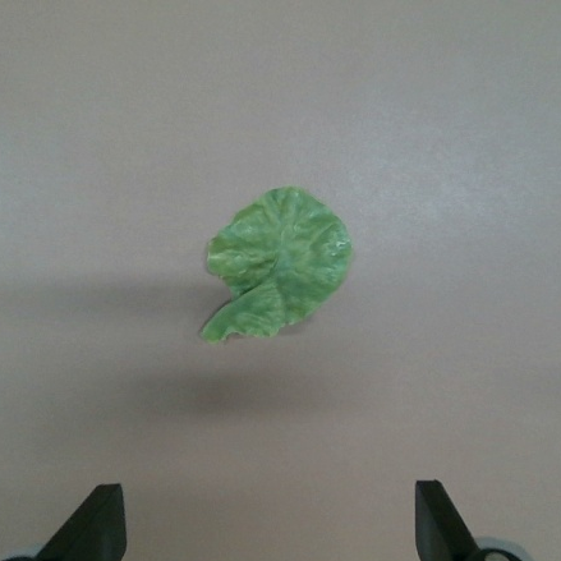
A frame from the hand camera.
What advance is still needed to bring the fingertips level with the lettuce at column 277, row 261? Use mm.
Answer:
252 mm
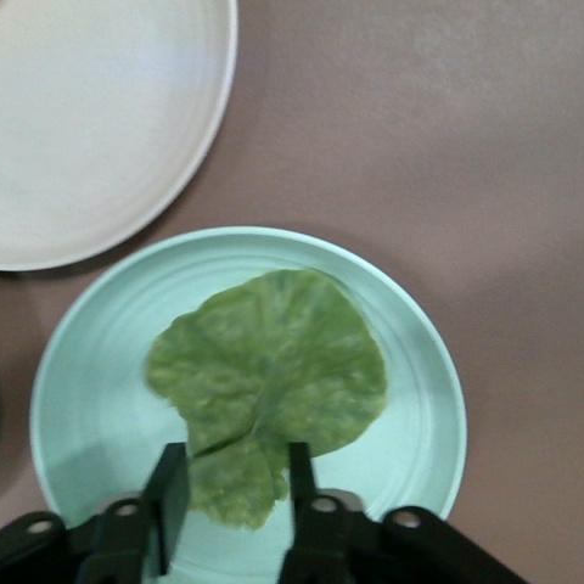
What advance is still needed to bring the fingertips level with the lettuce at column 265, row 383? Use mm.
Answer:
52 mm
